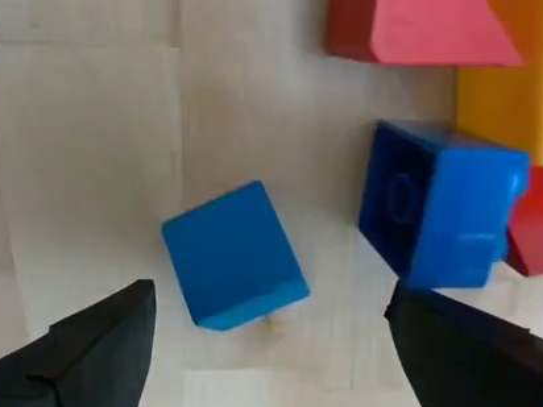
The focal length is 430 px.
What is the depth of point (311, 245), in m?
0.13
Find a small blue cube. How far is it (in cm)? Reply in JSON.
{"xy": [233, 254], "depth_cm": 11.1}
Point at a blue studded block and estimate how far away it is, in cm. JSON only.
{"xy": [444, 210], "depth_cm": 9.1}
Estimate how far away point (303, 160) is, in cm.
12.3
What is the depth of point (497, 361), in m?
0.07
